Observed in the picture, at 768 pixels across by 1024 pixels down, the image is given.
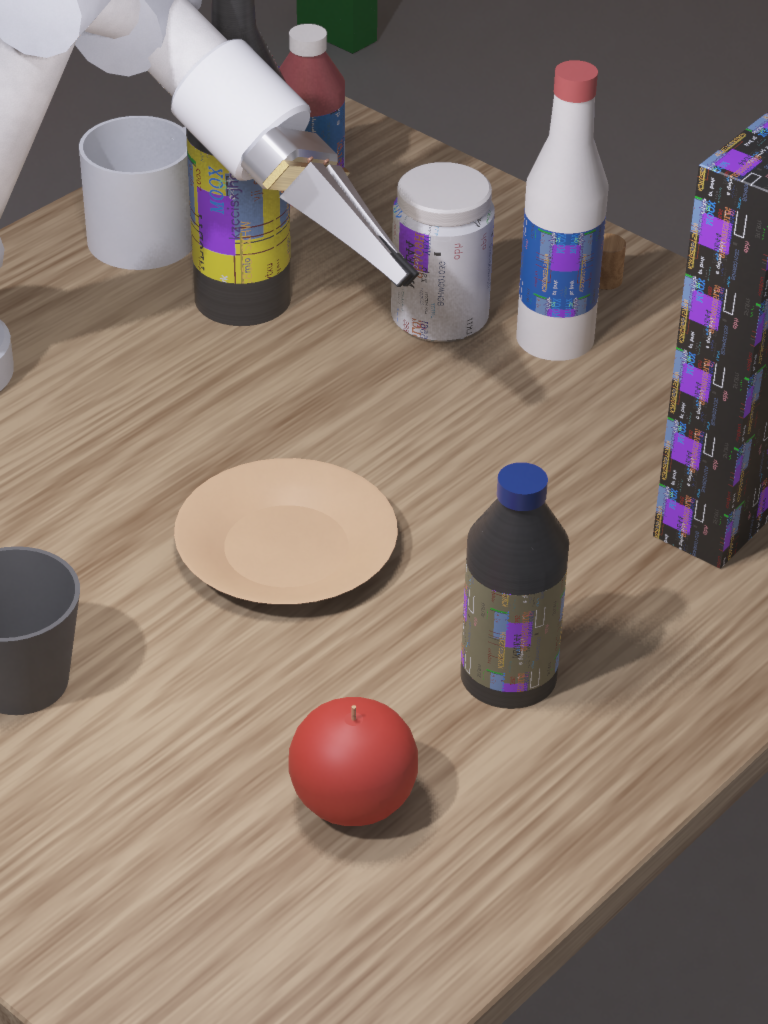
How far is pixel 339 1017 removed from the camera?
1.21 meters

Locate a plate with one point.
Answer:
[285,531]

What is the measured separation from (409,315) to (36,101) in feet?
1.18

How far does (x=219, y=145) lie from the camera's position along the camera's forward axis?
1.46 m

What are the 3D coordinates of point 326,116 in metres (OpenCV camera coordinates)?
(-0.047, -0.320, 1.778)

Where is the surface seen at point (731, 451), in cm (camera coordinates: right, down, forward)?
(22.6, -3.9, 143.1)

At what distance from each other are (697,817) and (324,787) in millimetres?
233

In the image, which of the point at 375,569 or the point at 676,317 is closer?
the point at 375,569

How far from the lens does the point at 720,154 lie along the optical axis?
4.378 ft

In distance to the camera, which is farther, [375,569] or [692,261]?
[375,569]

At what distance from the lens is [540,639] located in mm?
1357

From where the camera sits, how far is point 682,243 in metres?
3.49

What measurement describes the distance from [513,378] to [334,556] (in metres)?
0.25

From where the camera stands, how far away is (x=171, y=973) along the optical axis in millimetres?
1229

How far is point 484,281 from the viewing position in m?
1.67

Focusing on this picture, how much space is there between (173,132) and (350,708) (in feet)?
2.13

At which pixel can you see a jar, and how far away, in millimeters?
(444,251), 1628 millimeters

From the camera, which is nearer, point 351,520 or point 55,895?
point 55,895

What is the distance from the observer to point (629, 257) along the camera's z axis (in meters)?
1.78
